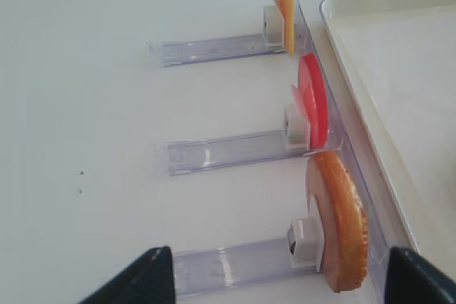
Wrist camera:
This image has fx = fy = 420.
Along its longest axis, how long is the outer slice at (329, 184)? Roughly is fine.
Answer:
9 centimetres.
